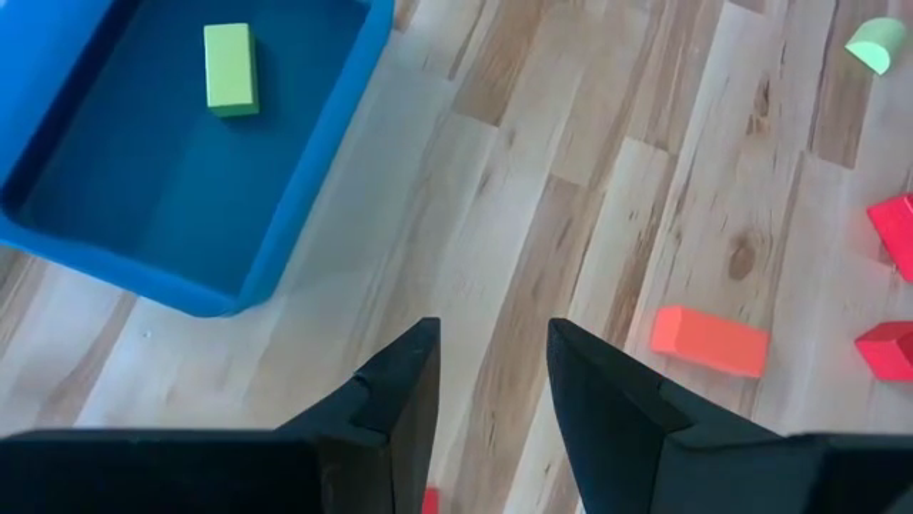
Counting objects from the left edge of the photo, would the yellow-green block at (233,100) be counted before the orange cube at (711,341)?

Yes.

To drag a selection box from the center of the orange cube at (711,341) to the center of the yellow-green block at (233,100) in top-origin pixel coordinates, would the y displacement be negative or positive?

Negative.

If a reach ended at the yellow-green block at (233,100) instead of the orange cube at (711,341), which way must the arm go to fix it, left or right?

Right.

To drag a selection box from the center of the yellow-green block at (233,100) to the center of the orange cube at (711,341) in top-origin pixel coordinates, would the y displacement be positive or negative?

Positive.

